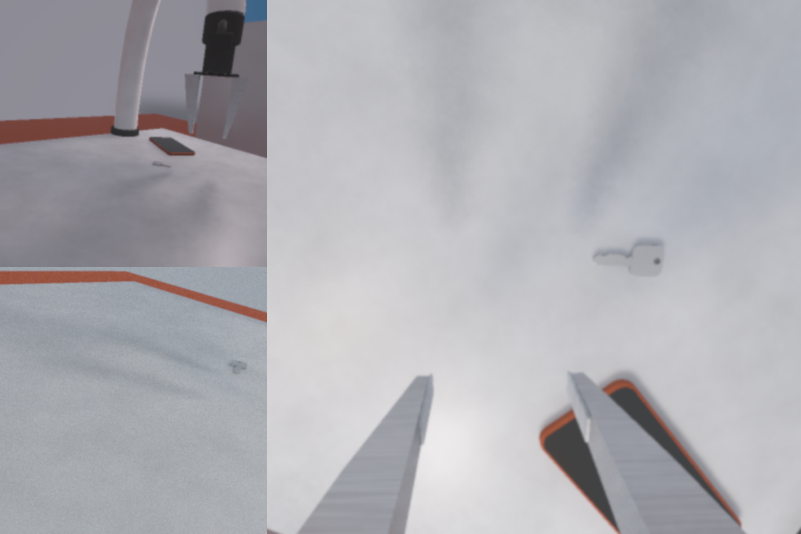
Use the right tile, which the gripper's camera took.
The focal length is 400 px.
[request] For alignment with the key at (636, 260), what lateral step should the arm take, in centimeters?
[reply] Roughly 8.3 centimeters right for the key at (636, 260).
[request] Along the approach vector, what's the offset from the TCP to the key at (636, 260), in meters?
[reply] 0.067 meters or so.
